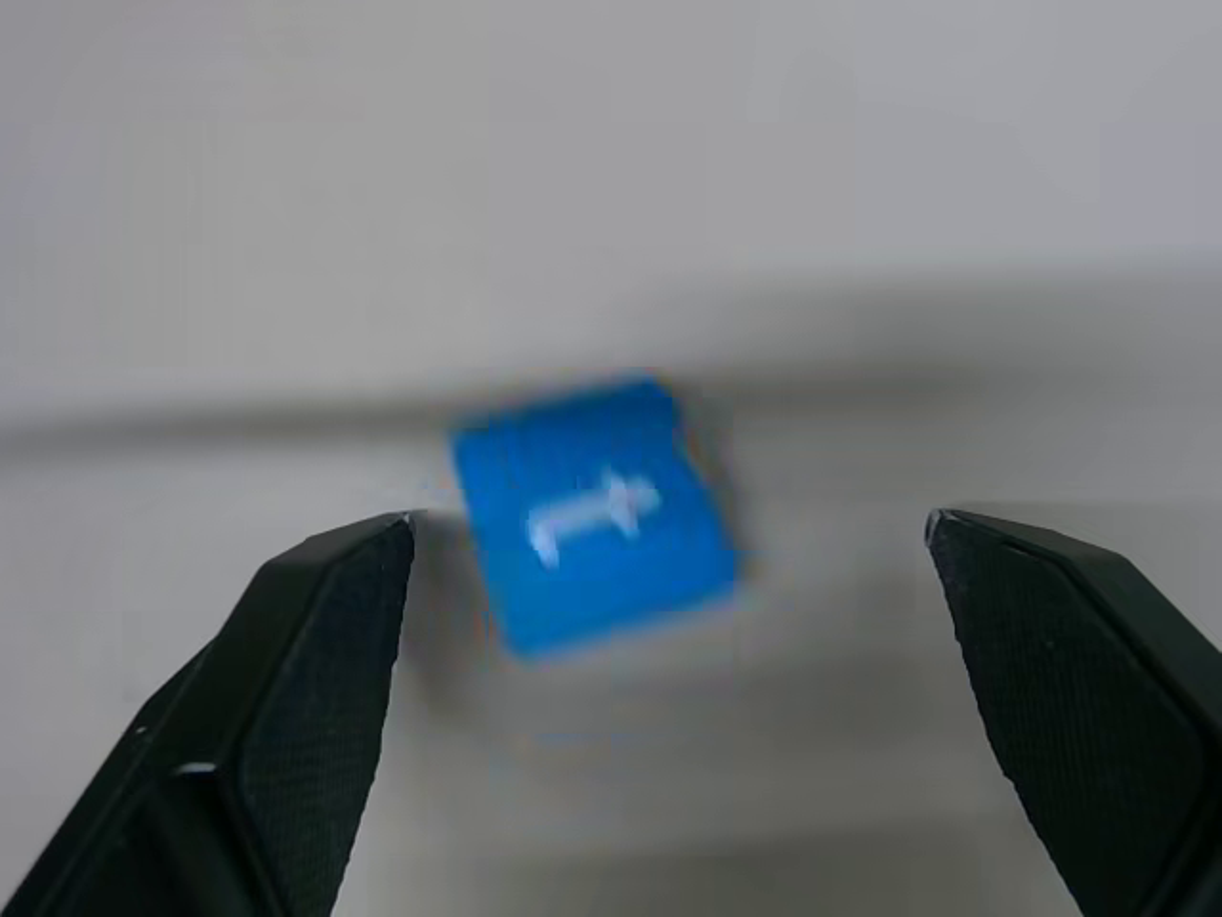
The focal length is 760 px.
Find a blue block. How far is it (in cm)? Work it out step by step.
Position in the image: (600, 533)
Endpoints: (558, 399), (627, 624)
Apparent size = √((627 - 558)² + (624 - 399)²) = 235 px
Physical size ≈ 2.9 cm
Depth = focal length × physical size / apparent size = 760 × 2.9 / 235 = 9.4 cm
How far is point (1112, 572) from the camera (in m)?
0.073
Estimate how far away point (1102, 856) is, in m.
0.067
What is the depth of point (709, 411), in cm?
10.6
